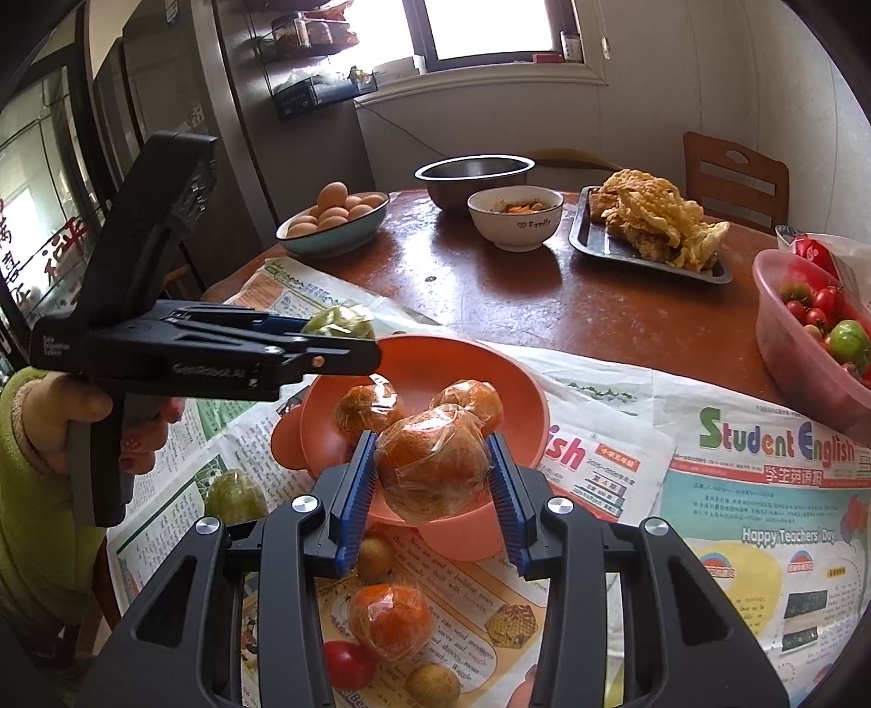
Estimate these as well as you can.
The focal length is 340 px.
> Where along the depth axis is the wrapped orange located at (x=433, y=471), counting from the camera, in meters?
0.096 meters or so.
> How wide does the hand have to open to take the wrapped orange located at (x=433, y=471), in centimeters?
My estimate is 3.5 centimeters.
